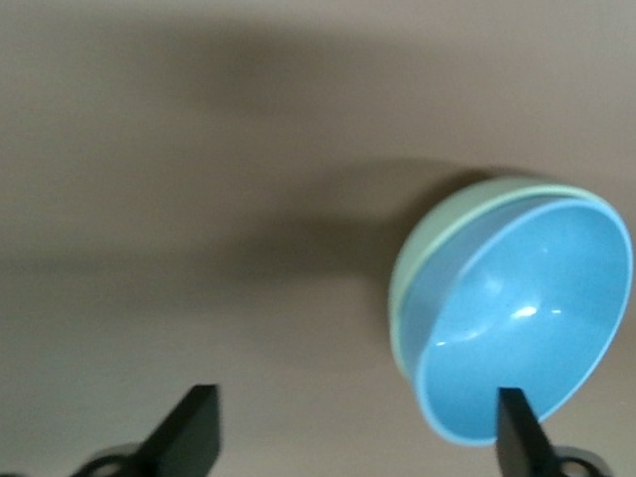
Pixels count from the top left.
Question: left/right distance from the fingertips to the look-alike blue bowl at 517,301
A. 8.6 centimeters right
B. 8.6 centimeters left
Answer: A

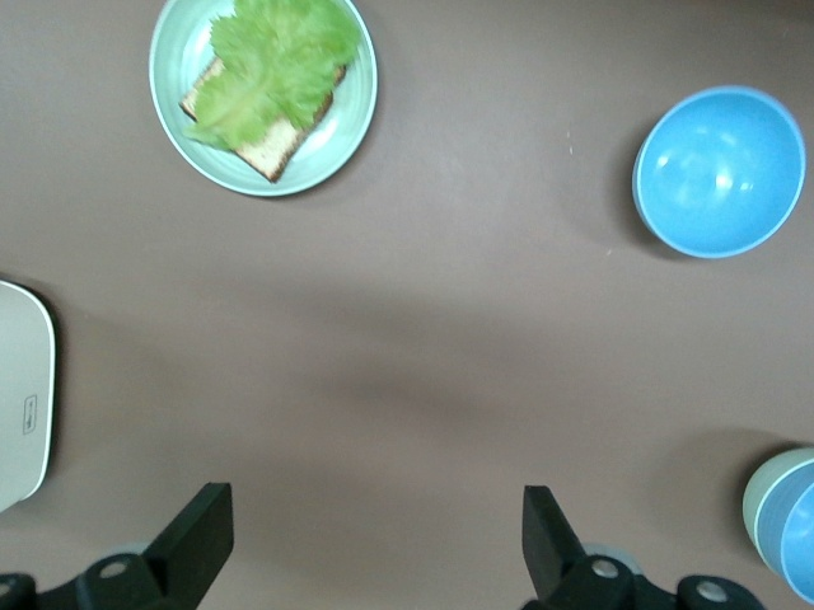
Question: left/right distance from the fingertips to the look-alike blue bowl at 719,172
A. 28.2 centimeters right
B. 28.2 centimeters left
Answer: A

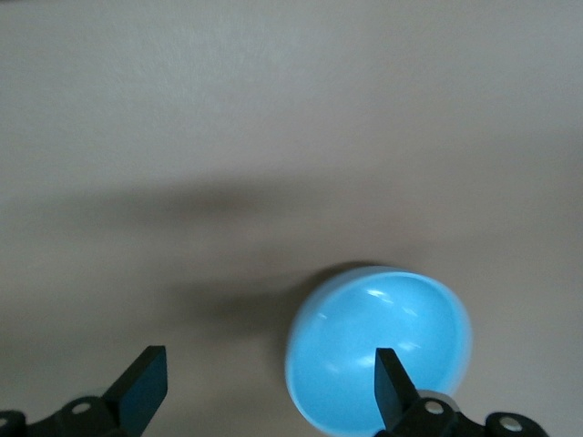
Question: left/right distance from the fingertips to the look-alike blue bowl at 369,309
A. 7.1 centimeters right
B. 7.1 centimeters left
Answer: A

